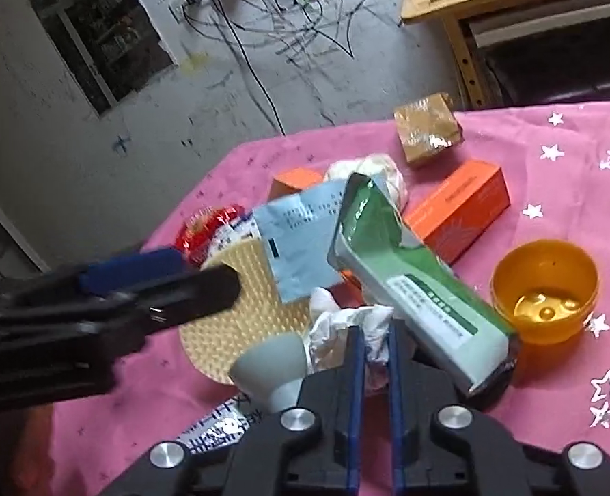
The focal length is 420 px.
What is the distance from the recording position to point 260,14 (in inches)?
53.04

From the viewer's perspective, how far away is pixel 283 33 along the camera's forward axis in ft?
4.529

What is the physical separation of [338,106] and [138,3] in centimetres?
95.3

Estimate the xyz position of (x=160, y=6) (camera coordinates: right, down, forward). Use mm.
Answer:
(-614, -935, 1398)

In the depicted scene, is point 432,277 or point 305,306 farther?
point 305,306

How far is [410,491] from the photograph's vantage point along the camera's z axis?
0.201 ft

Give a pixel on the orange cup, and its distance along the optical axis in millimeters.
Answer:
(544, 294), 147 millimeters

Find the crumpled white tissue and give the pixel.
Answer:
[351, 321]

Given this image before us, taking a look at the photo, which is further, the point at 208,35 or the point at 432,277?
the point at 208,35

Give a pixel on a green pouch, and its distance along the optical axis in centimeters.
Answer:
(414, 287), 13.4 centimeters

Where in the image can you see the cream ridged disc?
[236,315]

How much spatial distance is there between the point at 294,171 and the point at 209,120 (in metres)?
1.590

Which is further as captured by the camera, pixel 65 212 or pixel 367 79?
pixel 65 212

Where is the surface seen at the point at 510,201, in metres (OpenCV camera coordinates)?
(0.104, -0.024, 0.195)

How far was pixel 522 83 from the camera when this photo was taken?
2.675ft

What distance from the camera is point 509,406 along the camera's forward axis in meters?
0.126

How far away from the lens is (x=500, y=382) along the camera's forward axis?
0.394 feet

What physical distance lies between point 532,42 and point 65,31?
1.923 meters

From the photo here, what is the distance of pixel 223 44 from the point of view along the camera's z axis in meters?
1.461

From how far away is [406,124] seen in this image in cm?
26.4

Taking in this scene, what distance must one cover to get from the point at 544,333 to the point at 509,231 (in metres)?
0.070
